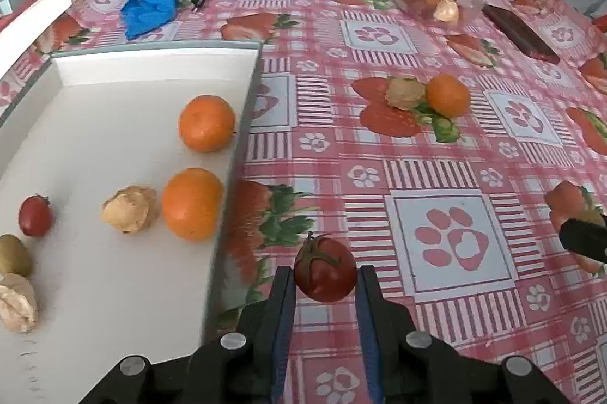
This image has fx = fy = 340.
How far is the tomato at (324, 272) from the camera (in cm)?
11.5
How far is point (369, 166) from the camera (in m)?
0.214
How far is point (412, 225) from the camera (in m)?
0.190
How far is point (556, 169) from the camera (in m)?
0.235
